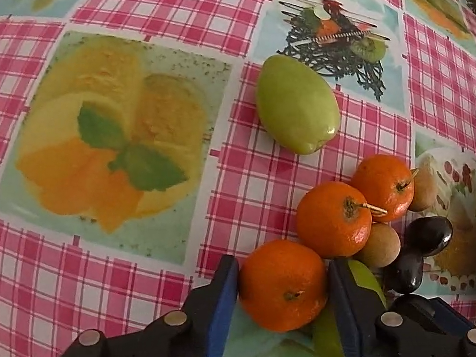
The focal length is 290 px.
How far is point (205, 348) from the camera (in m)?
0.07
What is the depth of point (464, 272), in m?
0.19
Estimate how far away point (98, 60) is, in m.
0.14
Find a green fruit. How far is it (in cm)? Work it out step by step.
Pixel: (297, 106)
Endpoints: (258, 78), (334, 135)
Apparent size = √((334 - 258)² + (135 - 78)²) = 95 px
Physical size ≈ 4.7 cm
Depth = focal length · physical size / apparent size = 290 · 4.7 / 95 = 14.3 cm
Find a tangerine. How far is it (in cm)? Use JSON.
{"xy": [283, 277], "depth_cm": 11.1}
